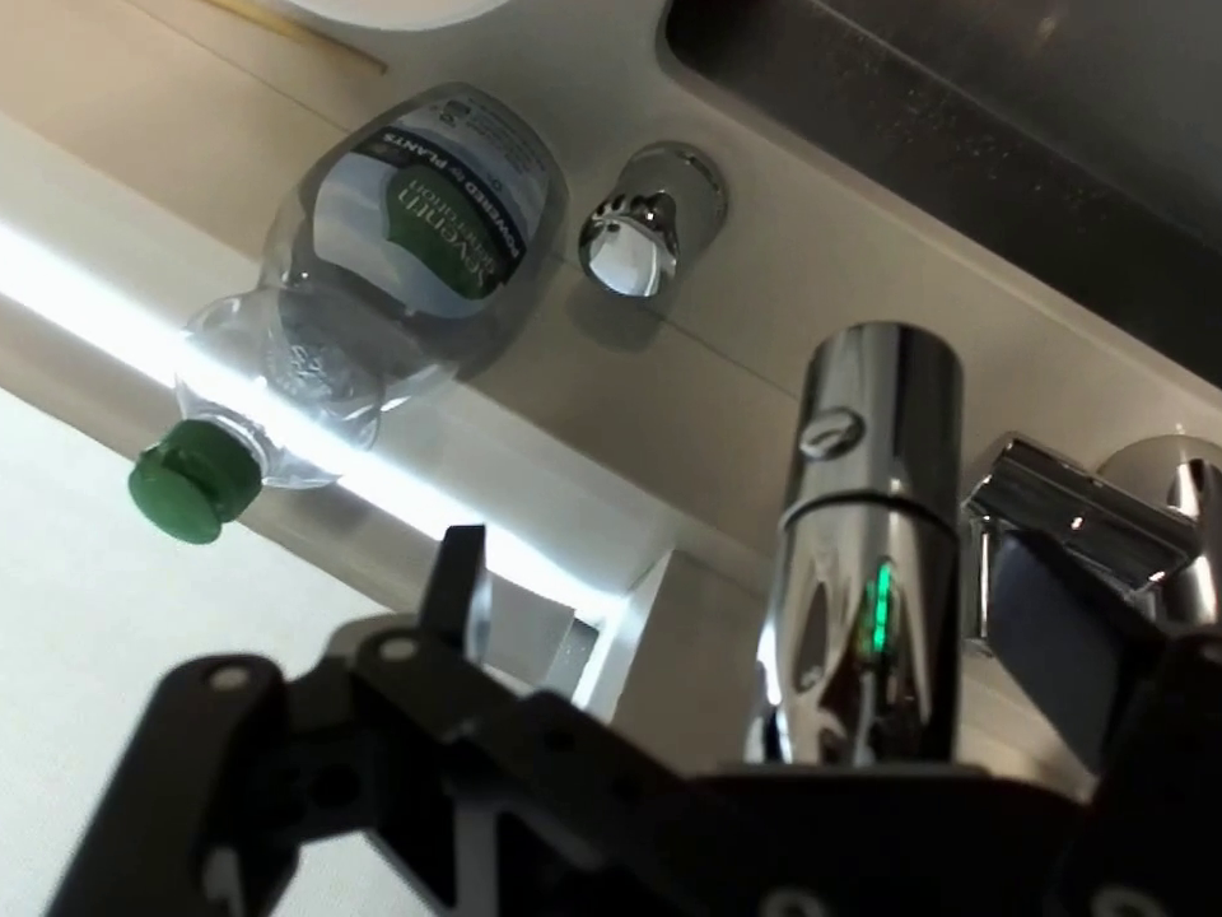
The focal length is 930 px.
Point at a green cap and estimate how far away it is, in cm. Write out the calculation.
Position in the image: (194, 479)
Opposite edges: (153, 521), (236, 438)
Size in the image = sqrt((236 - 153)^2 + (521 - 438)^2) = 117 px
Actual size: about 3.1 cm
Distance = focal length * actual size / size in the image = 930 * 3.1 / 117 = 24.6 cm
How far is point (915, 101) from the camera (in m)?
0.488
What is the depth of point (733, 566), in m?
0.378
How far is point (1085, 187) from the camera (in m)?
0.499
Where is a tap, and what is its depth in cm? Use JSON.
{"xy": [895, 488], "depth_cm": 15.3}
